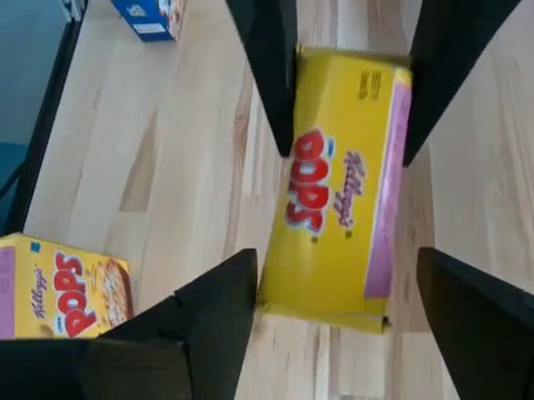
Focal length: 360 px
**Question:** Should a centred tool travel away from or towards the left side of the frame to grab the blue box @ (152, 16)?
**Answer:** towards

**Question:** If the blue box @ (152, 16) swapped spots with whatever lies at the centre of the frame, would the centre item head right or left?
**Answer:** left

